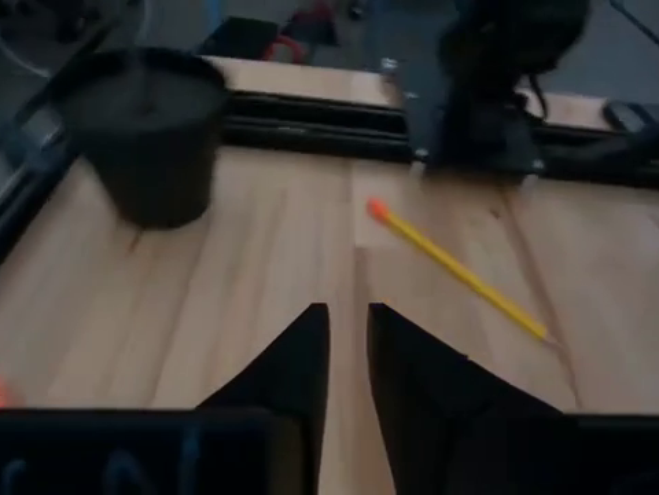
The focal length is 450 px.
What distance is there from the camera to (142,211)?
1.050ft

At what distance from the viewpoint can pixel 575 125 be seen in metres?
0.472

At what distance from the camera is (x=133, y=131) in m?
0.264

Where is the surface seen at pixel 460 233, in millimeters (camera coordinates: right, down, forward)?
(109, -12, 373)

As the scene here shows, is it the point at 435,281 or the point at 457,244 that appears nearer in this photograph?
the point at 435,281

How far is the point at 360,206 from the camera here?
1.258 ft

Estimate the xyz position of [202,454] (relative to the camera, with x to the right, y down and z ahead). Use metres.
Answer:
(-0.010, 0.016, 0.034)

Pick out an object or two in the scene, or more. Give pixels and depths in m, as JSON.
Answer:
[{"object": "dark plant pot", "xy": [147, 131], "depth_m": 0.265}, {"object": "yellow pencil", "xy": [456, 268], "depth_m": 0.341}]

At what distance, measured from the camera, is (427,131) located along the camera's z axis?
42.5cm

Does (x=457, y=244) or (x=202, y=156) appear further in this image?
(x=457, y=244)

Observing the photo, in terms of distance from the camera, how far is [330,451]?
0.788ft

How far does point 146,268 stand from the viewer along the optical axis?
0.313m

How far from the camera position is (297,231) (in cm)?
35.4

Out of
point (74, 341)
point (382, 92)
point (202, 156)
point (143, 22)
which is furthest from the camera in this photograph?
point (143, 22)

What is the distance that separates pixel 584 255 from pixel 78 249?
1.301 ft

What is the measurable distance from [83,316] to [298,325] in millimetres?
244

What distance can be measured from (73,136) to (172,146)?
0.209 feet

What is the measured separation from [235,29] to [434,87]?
1606 mm
